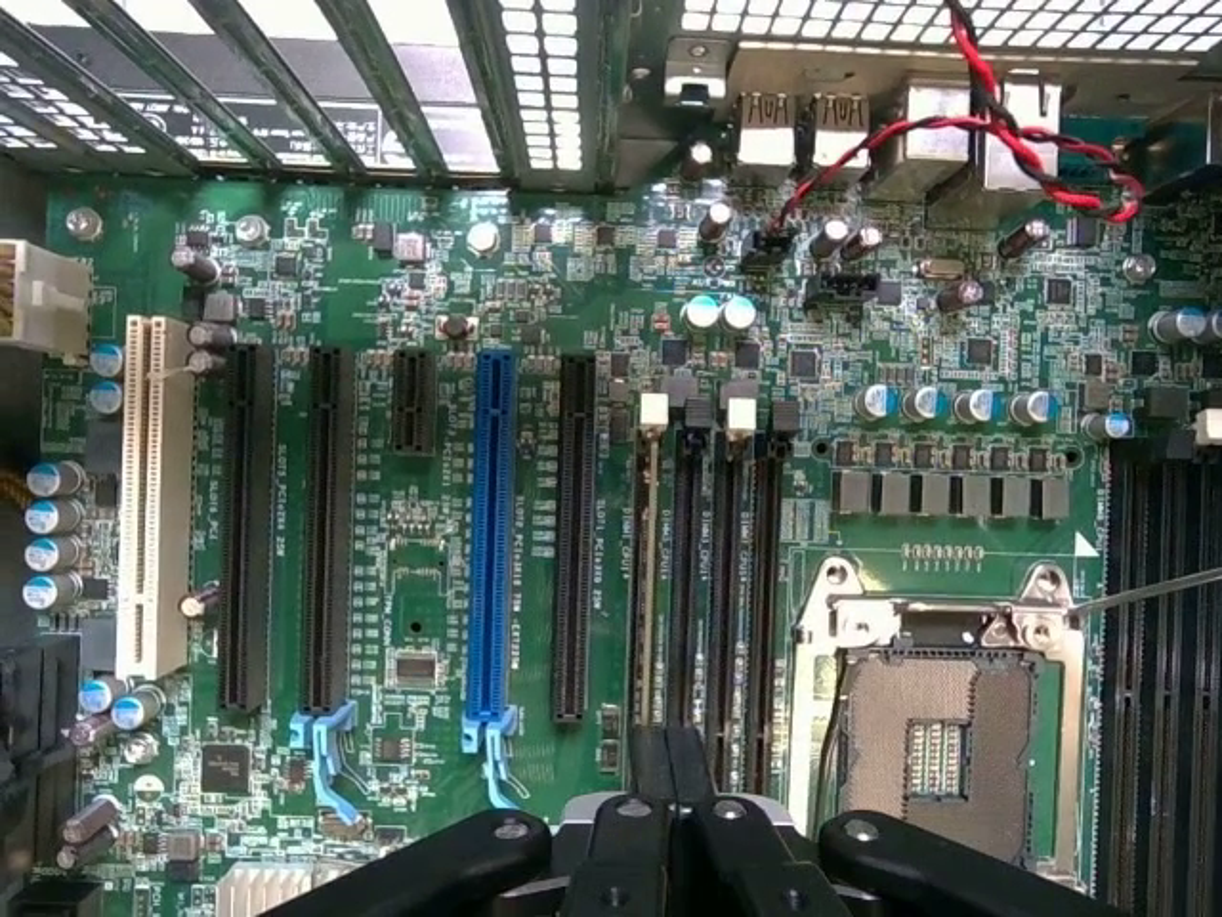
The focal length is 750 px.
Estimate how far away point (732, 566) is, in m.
0.193
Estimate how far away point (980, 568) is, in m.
0.196
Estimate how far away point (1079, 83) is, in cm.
16.8
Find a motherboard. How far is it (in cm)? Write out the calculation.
Location: (468, 486)
Edges: (42, 548), (1106, 548)
Size in the image = 1106 − 42 = 1064 px
Actual size ≈ 27.1 cm
Depth = focal length × actual size / size in the image = 750 × 27.1 / 1064 = 19.1 cm
